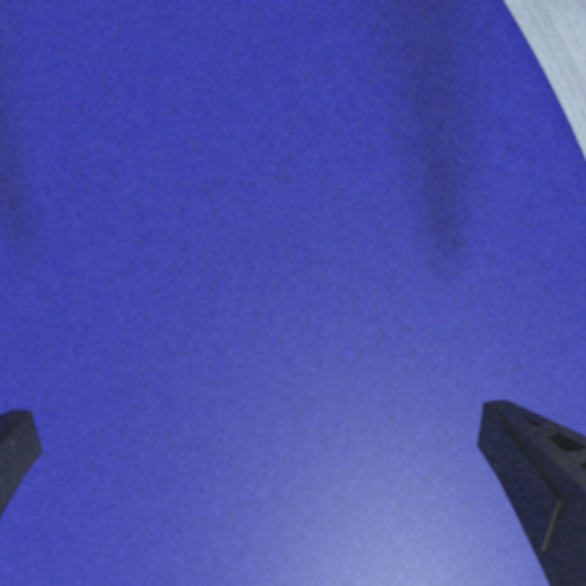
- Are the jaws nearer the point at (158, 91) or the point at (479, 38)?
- the point at (158, 91)
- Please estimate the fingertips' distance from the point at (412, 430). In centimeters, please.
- 5.0 centimeters
